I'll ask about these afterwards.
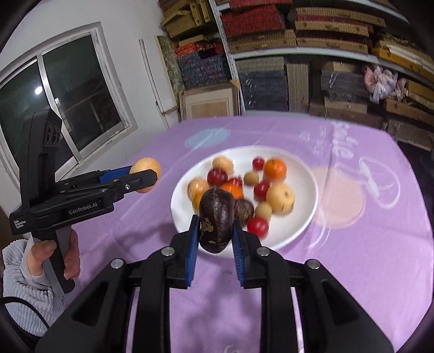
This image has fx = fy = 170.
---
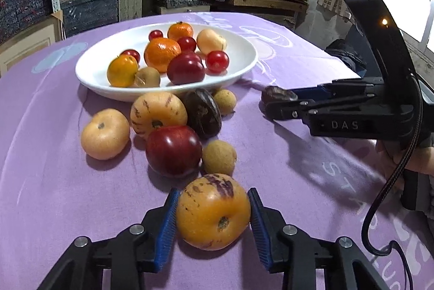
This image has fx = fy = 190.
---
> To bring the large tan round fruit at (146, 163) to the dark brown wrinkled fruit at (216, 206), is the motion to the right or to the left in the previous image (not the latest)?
right
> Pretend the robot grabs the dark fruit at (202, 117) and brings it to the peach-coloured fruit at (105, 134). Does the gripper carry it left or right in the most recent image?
left
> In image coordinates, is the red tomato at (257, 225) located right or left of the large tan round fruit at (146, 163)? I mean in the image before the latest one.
right
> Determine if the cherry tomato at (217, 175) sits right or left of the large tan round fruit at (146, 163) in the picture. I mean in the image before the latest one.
right
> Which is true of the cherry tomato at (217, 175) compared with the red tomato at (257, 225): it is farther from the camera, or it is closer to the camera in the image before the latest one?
farther
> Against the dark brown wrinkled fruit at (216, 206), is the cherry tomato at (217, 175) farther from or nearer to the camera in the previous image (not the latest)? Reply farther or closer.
farther
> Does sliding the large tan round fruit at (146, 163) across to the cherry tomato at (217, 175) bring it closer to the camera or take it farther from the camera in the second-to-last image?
farther
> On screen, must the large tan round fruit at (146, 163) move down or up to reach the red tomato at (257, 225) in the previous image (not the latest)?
down
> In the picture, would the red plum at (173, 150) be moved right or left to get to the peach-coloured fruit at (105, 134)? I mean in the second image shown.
left
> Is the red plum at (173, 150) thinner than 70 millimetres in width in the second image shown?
yes
